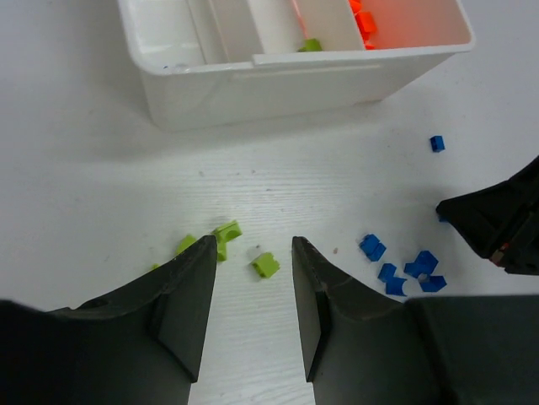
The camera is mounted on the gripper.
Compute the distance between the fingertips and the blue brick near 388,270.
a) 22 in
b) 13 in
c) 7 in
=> c
